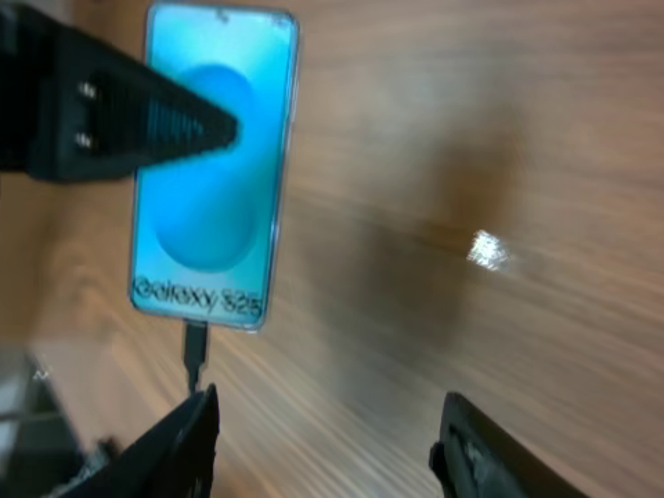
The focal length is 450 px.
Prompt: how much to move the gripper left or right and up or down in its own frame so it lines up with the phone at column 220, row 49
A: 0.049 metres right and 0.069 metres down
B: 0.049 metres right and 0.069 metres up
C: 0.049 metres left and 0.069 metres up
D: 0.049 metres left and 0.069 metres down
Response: C

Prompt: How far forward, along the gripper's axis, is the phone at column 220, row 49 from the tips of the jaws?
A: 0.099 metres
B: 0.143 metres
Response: B

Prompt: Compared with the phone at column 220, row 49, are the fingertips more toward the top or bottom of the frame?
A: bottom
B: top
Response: A

